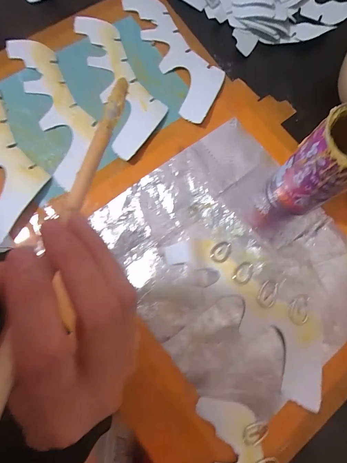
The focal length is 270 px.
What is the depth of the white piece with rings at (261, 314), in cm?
29.4
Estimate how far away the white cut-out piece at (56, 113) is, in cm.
33.3
